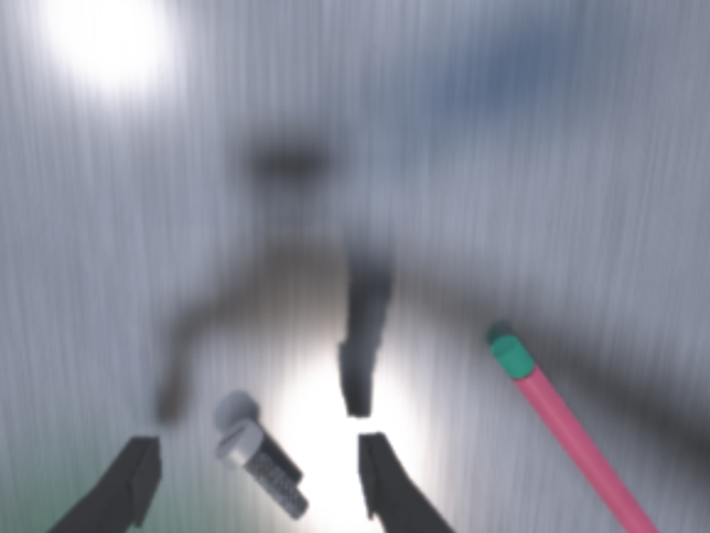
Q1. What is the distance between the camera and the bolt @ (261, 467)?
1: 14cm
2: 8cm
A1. 1: 14cm

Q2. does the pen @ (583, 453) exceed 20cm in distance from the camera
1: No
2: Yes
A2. 1: No

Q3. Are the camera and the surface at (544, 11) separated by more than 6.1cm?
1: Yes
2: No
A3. 1: Yes

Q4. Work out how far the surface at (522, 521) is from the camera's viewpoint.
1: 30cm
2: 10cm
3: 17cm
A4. 3: 17cm

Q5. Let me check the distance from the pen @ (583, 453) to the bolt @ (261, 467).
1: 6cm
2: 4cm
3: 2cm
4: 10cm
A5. 4: 10cm

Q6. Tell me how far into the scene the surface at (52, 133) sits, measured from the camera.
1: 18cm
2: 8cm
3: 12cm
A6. 3: 12cm

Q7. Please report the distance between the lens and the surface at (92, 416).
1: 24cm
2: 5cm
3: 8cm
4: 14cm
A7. 4: 14cm

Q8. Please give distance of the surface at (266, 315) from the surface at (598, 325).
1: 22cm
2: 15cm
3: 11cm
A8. 3: 11cm

